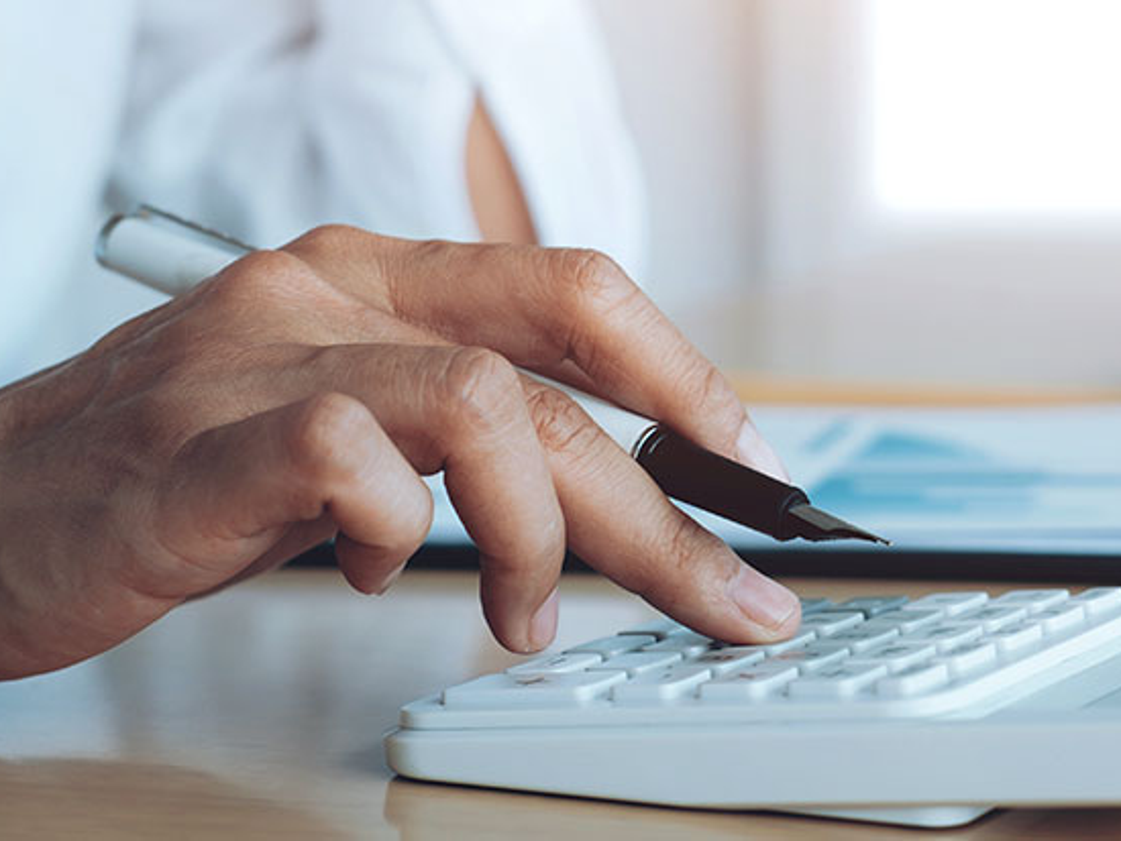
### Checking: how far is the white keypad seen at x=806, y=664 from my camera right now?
Its depth is about 44.4 cm.

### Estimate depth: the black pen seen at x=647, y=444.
The depth is 50.9 cm.

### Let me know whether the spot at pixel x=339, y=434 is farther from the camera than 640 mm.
No

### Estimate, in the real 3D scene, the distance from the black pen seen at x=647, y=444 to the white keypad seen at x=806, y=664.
They're about 7.8 cm apart.

